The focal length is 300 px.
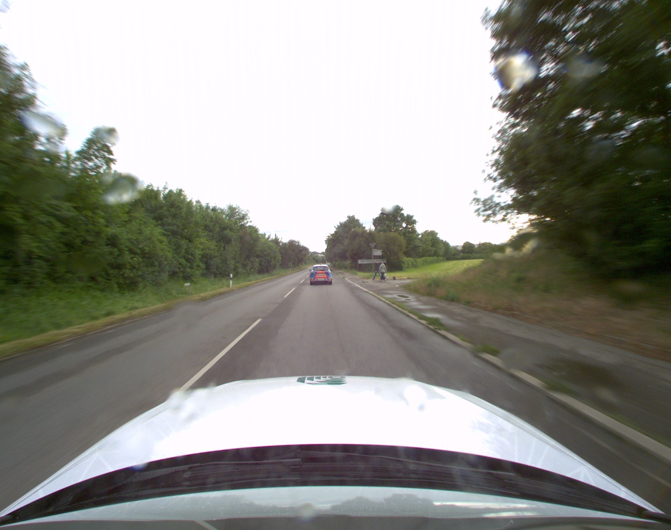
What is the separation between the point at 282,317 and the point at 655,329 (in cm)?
741

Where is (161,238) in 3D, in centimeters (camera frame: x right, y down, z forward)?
(-1124, -170, 1842)

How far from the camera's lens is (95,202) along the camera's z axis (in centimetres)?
1366

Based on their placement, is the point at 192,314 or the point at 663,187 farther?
the point at 192,314

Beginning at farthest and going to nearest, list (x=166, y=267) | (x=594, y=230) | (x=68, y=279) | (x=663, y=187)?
(x=166, y=267)
(x=68, y=279)
(x=594, y=230)
(x=663, y=187)

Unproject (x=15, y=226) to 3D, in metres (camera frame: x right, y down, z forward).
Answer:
(-9.66, -1.14, 8.34)

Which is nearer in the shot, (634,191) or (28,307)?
(634,191)

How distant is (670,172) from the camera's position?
6062mm

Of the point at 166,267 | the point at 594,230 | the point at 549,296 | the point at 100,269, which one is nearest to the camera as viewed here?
the point at 594,230

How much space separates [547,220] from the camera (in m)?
7.02

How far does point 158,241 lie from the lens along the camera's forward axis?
18184 millimetres

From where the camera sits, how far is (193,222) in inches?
909

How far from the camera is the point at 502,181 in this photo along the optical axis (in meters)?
9.13

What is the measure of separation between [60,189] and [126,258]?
4684mm

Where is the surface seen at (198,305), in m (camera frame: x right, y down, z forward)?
(-5.99, 1.74, 12.54)

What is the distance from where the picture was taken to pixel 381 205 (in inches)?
2814

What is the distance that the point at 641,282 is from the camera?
6366 millimetres

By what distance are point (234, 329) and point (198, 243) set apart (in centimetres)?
2121

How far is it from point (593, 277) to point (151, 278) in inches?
793

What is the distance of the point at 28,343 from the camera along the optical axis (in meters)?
5.88

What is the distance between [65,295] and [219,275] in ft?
52.3

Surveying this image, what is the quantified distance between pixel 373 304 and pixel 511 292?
4285 millimetres

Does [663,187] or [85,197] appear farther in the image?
[85,197]
